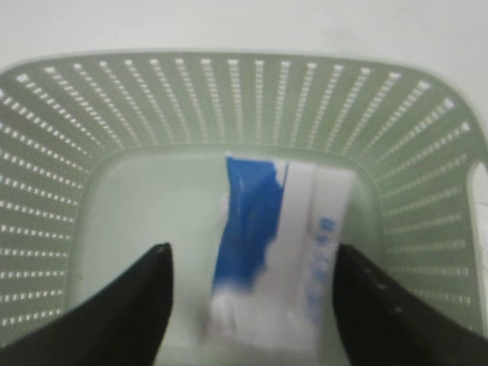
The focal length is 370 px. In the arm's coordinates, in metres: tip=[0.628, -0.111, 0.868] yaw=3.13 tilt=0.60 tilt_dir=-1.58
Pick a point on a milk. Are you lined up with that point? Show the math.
Milk: pixel (282, 244)
Spot straight below the gripper: (249, 270)
Offset right in the image ~ 0.020 m
Offset up in the image ~ 0.015 m
Image right, in the arm's axes = (cos(yaw), sin(yaw)) = (cos(3.13), sin(3.13)) = (-1.000, 0.012)
Image up, in the arm's axes = (-sin(yaw), cos(yaw)) = (-0.012, -1.000)
Move = offset right * image right + offset up * image up = 0.020 * (-1.000, 0.012) + 0.015 * (-0.012, -1.000) = (-0.020, -0.015) m
New position = tip + move = (0.628, -0.111) + (-0.020, -0.015) = (0.608, -0.126) m
Length of the move = sqrt((-0.020)**2 + (-0.015)**2) = 0.025 m
Lined up (within 0.02 m)? 0.025 >= 0.02, so no
